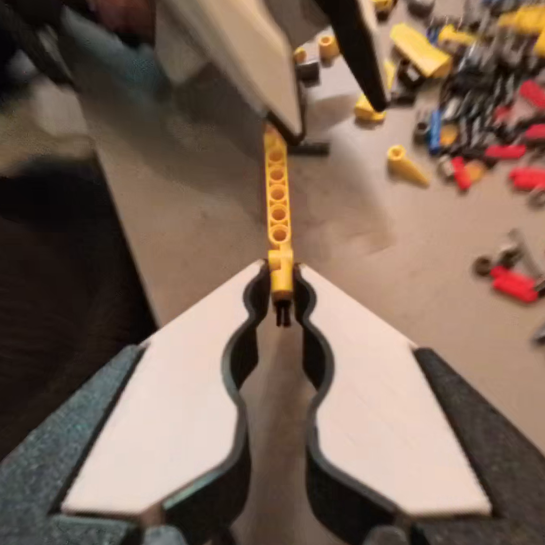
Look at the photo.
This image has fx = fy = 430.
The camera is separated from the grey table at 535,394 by 15.4 cm.
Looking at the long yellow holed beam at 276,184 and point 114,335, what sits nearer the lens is the long yellow holed beam at 276,184.
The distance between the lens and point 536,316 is 16.6 cm.
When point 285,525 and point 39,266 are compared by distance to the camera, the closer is point 285,525.
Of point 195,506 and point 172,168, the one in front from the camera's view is point 195,506.
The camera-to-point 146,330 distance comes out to 23.3 cm.
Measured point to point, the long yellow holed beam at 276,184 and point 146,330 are 12.5 cm apart.
